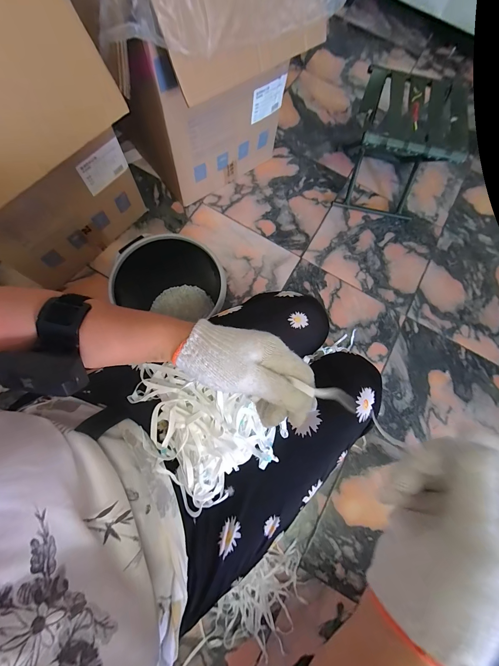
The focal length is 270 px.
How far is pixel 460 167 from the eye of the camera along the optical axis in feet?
3.31

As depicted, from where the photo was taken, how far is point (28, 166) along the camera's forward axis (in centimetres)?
43.6

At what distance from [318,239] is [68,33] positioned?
72.7cm

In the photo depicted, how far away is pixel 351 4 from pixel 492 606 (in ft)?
6.24

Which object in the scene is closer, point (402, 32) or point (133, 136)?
point (133, 136)

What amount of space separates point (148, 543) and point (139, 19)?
0.75 metres

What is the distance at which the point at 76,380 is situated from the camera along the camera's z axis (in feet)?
0.75

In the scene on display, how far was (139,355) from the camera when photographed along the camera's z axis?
0.26m

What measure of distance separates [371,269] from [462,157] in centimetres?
35.0

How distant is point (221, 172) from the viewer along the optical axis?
0.87 metres

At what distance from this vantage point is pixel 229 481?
0.34 m

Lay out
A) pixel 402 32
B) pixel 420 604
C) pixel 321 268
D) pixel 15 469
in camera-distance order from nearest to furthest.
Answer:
pixel 420 604 < pixel 15 469 < pixel 321 268 < pixel 402 32

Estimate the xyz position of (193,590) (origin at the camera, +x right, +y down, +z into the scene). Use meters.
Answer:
(-0.067, 0.307, 0.319)

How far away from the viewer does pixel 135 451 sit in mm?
311

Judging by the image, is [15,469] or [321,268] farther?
[321,268]

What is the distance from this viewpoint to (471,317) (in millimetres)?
865

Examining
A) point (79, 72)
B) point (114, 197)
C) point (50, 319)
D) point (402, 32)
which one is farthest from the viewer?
point (402, 32)

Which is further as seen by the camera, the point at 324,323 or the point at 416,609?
the point at 324,323

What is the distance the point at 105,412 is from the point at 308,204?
910 millimetres

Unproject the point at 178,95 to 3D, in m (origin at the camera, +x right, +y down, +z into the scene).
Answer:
(-0.159, -0.529, 0.597)

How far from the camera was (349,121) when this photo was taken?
1.03 meters

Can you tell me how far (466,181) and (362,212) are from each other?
0.43 m

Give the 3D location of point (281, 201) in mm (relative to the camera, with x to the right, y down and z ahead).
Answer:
(111, -463, 941)
